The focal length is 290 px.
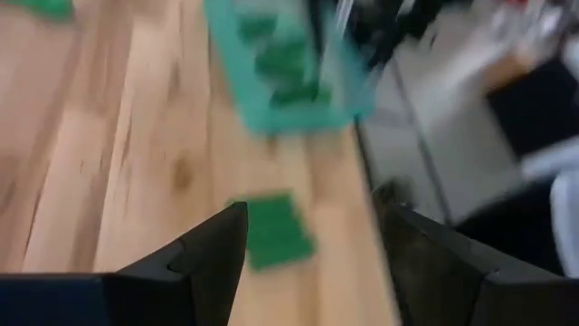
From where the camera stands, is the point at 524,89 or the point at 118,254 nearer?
the point at 118,254

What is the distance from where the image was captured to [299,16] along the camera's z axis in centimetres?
51.0

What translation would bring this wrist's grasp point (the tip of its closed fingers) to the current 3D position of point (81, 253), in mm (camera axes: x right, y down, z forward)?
(-177, 51, 121)

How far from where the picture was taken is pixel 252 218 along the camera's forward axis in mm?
310

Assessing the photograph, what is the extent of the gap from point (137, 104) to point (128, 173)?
0.08 metres

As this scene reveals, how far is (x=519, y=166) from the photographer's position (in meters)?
2.89

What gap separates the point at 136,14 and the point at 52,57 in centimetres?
11.3

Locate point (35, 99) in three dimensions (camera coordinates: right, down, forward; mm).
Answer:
(-230, -60, 261)

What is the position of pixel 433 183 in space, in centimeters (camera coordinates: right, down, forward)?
(101.8, 12.8, 208.8)

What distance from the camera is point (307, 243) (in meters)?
0.32

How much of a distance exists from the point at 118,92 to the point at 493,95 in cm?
362.1

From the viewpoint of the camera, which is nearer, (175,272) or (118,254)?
(175,272)

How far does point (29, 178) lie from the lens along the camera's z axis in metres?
0.23

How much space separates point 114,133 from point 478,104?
3.54 m

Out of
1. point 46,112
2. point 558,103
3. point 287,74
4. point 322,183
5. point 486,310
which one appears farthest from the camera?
point 558,103

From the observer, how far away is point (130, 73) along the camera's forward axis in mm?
317

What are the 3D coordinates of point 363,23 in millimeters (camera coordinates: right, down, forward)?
(155, -306, 628)

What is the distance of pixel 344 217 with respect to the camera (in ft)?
1.24

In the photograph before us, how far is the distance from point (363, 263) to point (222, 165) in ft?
0.69

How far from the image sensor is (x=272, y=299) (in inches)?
11.38

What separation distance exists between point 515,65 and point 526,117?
538 millimetres

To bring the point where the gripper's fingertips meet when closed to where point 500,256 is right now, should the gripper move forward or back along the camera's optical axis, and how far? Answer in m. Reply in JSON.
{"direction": "back", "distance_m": 0.043}

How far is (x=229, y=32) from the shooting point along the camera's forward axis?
16.47 inches

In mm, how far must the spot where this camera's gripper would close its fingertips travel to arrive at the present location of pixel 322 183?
277

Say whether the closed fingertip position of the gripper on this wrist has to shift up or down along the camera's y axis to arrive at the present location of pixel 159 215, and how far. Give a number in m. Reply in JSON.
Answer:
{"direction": "down", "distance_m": 0.028}

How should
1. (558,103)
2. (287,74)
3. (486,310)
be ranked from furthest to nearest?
(558,103) > (287,74) > (486,310)

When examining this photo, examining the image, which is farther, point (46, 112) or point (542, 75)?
point (542, 75)
